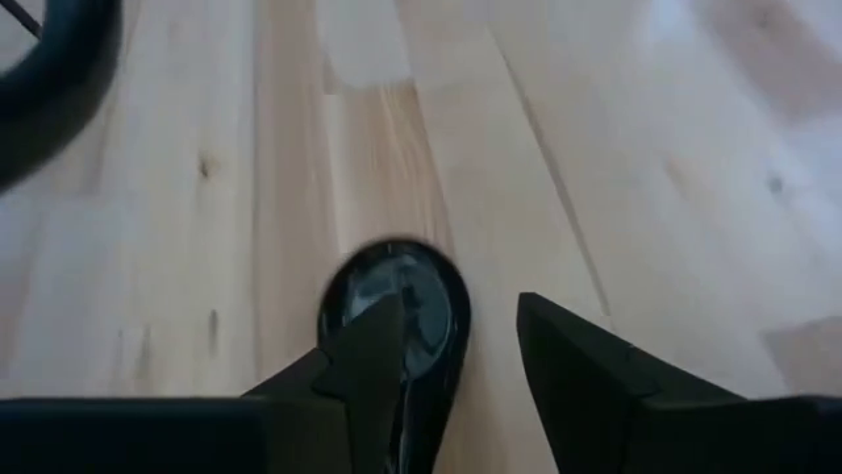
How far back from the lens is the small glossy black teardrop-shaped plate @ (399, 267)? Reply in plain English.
The distance from the camera to the small glossy black teardrop-shaped plate is 0.145 meters.
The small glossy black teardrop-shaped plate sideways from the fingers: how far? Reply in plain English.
Seen from the wrist camera, the small glossy black teardrop-shaped plate is offset from the fingertips by 0.019 meters to the left.
